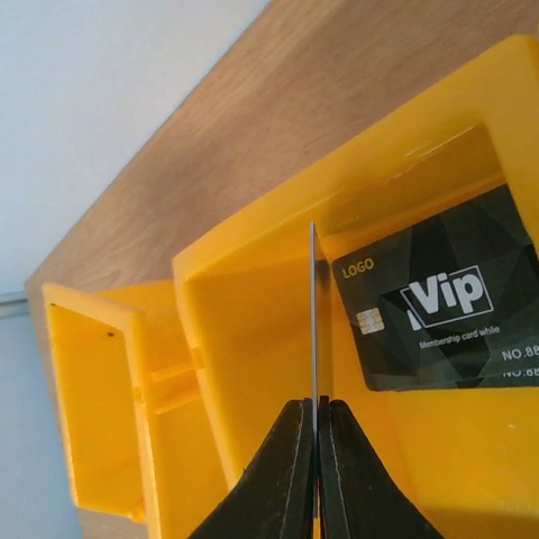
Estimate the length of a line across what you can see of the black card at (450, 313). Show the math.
Real size: about 5.7 cm
Edge pixels: (423, 221), (472, 388)
Size in pixels = sqrt((472 - 423)^2 + (388 - 221)^2) = 174 px
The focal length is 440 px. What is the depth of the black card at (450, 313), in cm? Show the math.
Depth = focal length * real size / size in pixels = 440 * 5.7 / 174 = 14.4 cm
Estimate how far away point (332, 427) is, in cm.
7.9
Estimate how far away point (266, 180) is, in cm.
22.3
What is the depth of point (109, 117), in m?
0.268
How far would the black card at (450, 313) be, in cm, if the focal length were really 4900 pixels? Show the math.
Depth = focal length * real size / size in pixels = 4900 * 5.7 / 174 = 160.5 cm
